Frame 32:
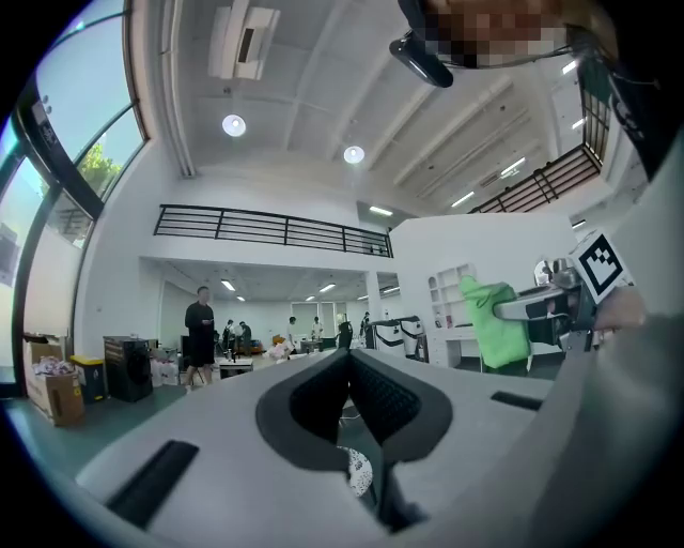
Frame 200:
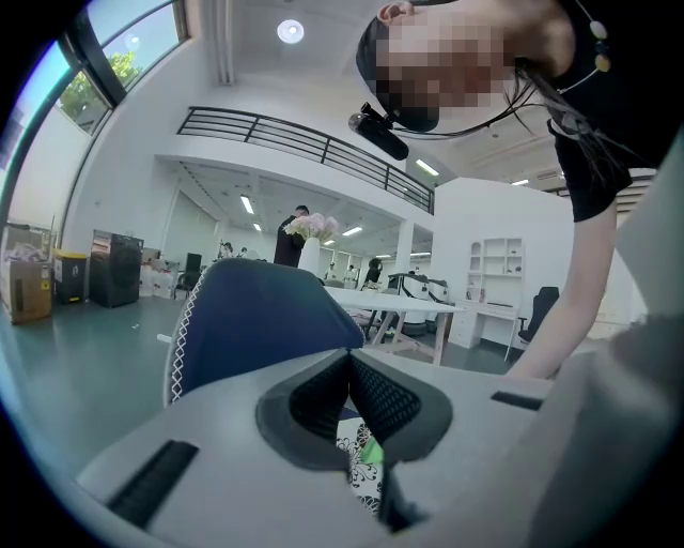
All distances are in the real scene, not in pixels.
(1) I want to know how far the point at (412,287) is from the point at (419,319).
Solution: 57 centimeters
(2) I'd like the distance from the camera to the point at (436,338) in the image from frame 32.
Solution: 250 centimeters
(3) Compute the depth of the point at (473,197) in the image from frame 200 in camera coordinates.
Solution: 265 centimeters
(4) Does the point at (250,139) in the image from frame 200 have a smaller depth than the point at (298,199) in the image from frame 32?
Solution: yes
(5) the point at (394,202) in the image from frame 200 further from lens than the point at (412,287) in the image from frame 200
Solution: yes
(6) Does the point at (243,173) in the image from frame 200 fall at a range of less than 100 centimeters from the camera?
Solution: no
